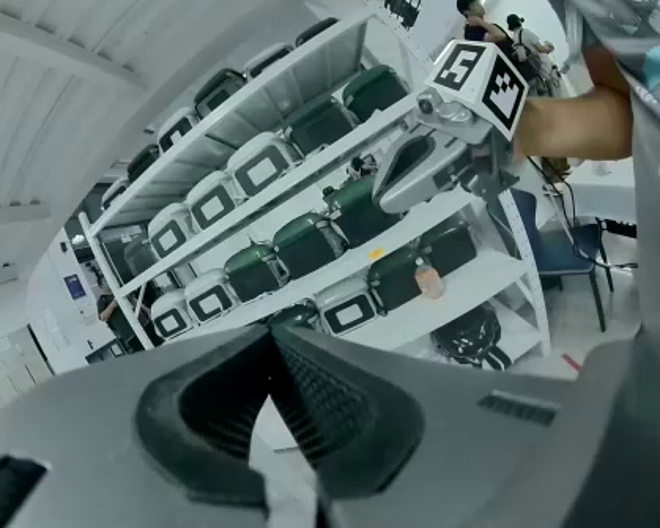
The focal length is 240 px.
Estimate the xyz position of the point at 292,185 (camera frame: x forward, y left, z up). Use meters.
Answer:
(0.874, 0.139, 0.301)

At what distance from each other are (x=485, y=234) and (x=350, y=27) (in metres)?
1.228

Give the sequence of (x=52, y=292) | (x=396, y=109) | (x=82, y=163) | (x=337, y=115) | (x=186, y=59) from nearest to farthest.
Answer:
(x=396, y=109), (x=337, y=115), (x=186, y=59), (x=82, y=163), (x=52, y=292)

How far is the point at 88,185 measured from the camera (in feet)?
4.966

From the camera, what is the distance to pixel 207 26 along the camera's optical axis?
0.993 meters

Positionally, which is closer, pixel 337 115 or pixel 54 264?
pixel 337 115

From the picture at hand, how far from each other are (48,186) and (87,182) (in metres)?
0.576

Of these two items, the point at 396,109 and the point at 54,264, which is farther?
the point at 54,264

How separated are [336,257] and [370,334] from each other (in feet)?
1.400

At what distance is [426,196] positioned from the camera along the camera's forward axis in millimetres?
236

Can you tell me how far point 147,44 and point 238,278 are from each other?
180.4 centimetres

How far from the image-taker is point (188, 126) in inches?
36.91

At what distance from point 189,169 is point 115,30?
3.718 feet

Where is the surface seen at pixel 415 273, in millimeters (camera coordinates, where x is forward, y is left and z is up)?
(1230, -426, -53)

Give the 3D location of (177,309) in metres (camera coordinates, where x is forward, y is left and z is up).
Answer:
(1.221, 0.868, -0.303)

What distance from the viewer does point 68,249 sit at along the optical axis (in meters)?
2.879

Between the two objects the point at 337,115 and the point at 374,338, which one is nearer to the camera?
the point at 337,115

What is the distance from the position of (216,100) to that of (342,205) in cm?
79.7

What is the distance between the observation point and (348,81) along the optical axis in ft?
4.147

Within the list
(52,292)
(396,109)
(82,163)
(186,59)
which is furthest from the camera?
(52,292)

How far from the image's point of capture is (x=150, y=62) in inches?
40.64

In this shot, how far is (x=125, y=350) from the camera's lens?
3.336 metres

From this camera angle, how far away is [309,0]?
3.586 feet
